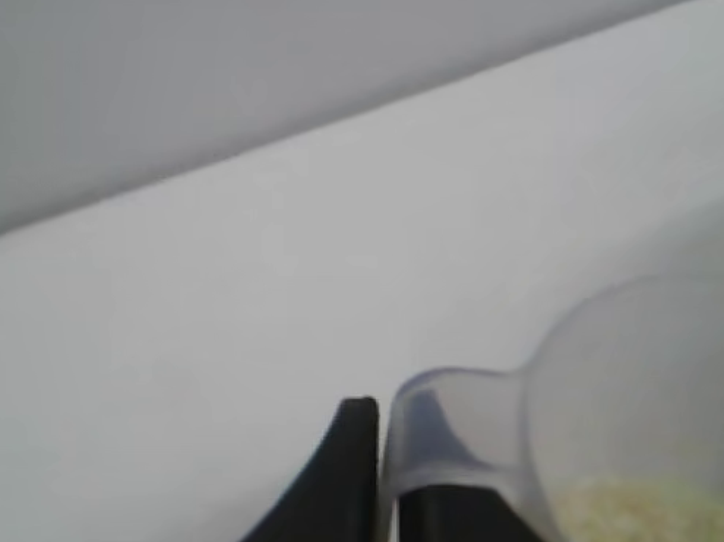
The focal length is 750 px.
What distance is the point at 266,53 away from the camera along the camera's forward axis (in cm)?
36.2

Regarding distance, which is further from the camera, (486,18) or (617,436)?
(486,18)

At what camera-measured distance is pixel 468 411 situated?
0.229 metres

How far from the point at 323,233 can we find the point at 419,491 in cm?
23.0

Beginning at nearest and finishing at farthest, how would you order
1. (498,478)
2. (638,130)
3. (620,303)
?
(498,478) → (620,303) → (638,130)

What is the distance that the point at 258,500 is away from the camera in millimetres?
217

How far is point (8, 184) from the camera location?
13.75 inches

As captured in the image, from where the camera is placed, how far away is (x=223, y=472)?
22.7cm

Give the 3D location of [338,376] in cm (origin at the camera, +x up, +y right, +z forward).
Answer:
(-3.5, -0.8, 24.9)

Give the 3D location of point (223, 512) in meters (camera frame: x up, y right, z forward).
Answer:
(-0.069, -0.039, 0.216)

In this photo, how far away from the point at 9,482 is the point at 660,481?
0.192 meters

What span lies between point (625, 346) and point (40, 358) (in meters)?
0.205

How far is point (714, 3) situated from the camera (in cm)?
42.5

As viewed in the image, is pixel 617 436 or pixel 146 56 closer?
pixel 617 436

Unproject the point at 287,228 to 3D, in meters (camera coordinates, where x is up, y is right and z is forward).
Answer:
(0.018, -0.031, 0.321)

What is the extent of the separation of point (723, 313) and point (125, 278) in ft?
0.737

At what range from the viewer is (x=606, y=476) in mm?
203

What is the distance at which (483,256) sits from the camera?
0.285 metres

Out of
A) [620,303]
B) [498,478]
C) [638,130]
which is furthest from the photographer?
[638,130]

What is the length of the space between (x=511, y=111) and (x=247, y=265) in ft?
0.503

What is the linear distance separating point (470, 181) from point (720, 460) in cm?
16.1

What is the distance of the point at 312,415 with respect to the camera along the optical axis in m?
0.238
